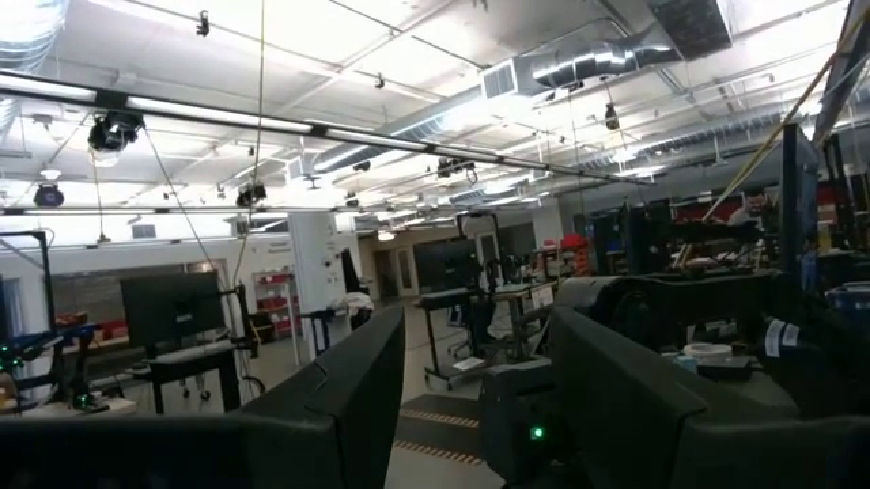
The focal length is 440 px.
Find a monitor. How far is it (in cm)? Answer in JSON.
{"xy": [173, 304], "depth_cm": 278.3}
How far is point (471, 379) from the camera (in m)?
4.372
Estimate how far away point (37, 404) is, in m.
2.493
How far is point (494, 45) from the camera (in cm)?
352.0
